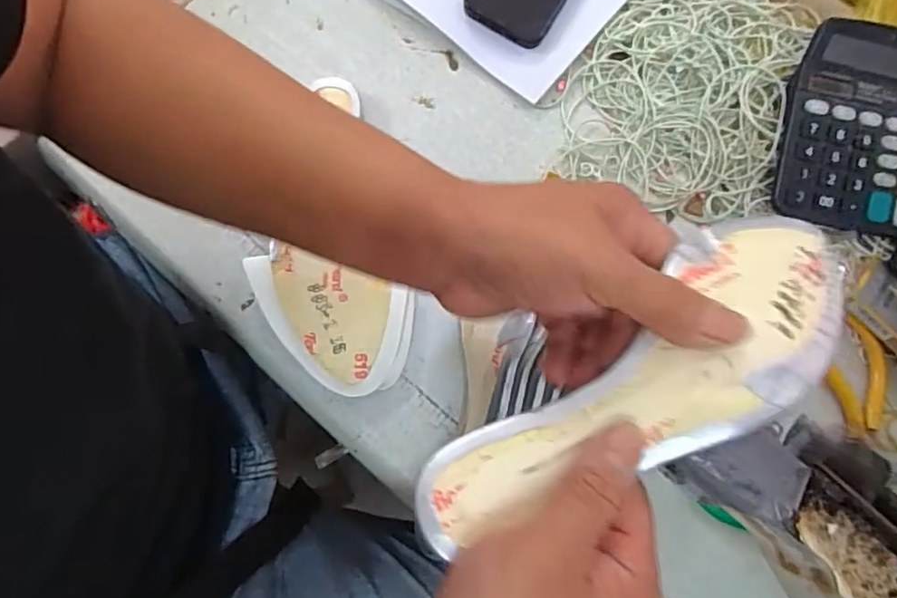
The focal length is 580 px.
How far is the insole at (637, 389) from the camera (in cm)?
25.9
